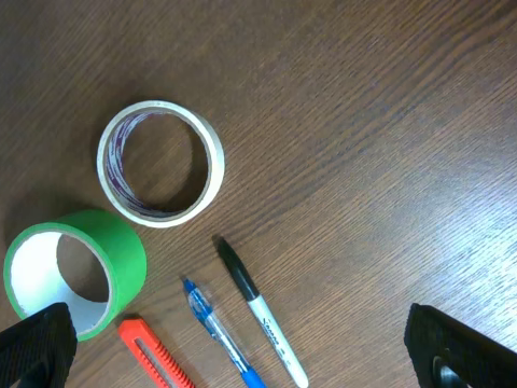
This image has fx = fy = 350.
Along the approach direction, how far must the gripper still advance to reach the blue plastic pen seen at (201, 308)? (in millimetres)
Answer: Looking down the gripper's axis, the fingertips are behind the blue plastic pen seen at (201, 308) by 143 mm.
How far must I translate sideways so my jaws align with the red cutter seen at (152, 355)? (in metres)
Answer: Laterally, the red cutter seen at (152, 355) lies away from the gripper tips by 0.078 m left.
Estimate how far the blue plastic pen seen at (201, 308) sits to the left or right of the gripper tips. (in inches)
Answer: The sideways correction needed to align the end effector with the blue plastic pen seen at (201, 308) is 1.3 in left.
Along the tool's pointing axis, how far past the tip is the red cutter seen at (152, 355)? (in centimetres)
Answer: The approach depth from the fingertips to the red cutter seen at (152, 355) is about 13.9 cm.
